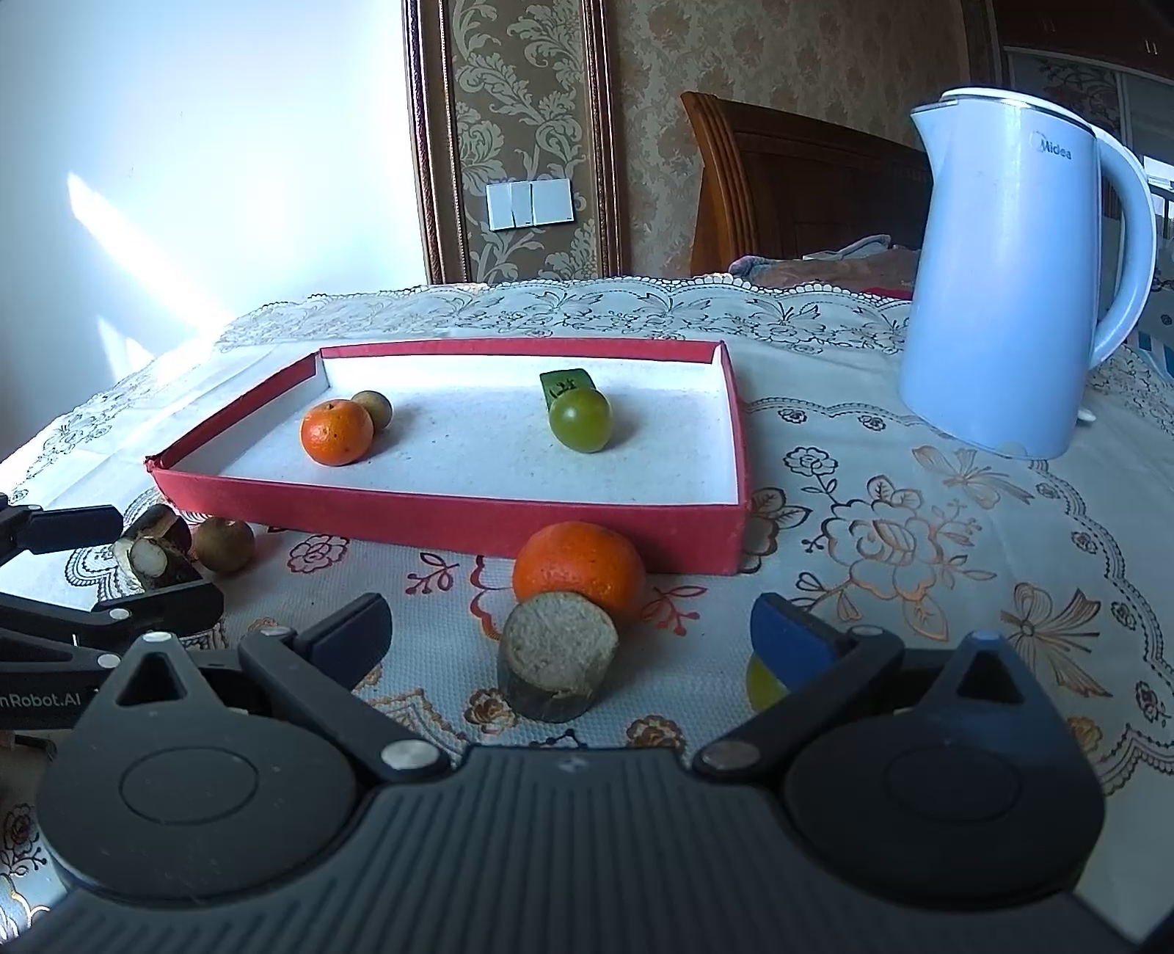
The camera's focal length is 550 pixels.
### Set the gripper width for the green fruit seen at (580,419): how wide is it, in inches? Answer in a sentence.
The green fruit seen at (580,419) is roughly 1.2 in across.

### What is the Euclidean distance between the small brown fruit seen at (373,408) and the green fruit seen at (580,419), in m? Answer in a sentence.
The small brown fruit seen at (373,408) and the green fruit seen at (580,419) are 0.134 m apart.

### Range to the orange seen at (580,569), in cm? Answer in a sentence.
The orange seen at (580,569) lies at roughly 16.5 cm from the camera.

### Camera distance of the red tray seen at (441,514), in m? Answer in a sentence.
The red tray seen at (441,514) lies at roughly 0.211 m from the camera.

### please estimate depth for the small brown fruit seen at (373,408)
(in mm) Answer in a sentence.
The distance from the camera to the small brown fruit seen at (373,408) is 317 mm.

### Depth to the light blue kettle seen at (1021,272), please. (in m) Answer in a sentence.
The light blue kettle seen at (1021,272) is at a depth of 0.225 m.

